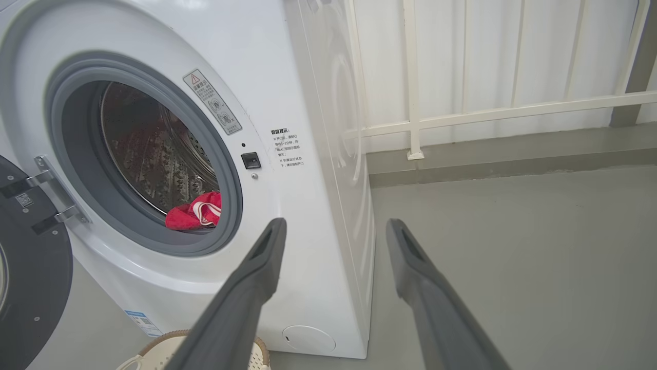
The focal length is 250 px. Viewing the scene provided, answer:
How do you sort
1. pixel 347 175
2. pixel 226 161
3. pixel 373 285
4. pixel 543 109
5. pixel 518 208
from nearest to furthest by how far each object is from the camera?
1. pixel 226 161
2. pixel 347 175
3. pixel 373 285
4. pixel 518 208
5. pixel 543 109

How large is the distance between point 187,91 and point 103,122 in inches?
10.29

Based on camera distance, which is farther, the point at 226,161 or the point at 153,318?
the point at 153,318

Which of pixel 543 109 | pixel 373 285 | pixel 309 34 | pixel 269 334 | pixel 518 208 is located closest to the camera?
pixel 309 34

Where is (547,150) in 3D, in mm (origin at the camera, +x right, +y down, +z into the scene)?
(791, -114, 873)

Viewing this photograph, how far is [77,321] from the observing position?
2.389 feet

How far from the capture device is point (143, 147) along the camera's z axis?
567 millimetres

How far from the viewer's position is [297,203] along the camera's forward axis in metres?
0.310

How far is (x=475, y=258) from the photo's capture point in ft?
2.086

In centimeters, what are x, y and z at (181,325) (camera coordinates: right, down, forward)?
(-31.6, 31.3, 54.3)

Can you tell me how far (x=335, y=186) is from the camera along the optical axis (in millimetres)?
332

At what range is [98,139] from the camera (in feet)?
1.373

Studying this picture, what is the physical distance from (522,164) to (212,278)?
39.99 inches

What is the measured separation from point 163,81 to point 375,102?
0.782 meters

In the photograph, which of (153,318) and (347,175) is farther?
(153,318)

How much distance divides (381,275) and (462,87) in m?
0.715

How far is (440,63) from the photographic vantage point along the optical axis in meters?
0.866

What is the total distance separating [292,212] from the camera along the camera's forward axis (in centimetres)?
31.9

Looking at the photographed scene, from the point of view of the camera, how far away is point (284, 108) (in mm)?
256

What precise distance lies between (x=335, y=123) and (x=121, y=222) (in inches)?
16.05

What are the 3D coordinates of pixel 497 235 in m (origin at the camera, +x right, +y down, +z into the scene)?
(0.475, 0.146, 0.685)

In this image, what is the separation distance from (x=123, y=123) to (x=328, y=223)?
0.478m

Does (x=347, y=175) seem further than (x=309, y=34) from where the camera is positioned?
Yes
